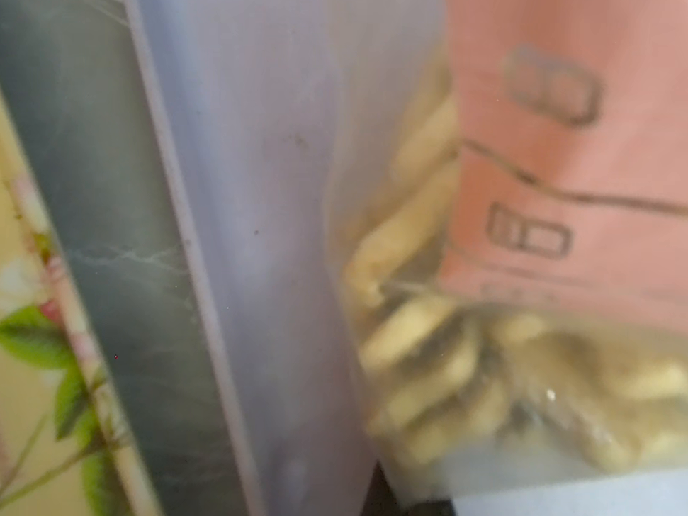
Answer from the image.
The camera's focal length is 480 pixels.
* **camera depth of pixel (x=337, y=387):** 4.2 inches
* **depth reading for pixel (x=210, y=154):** 4.4 inches
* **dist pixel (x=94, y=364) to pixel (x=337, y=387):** 1.8 inches
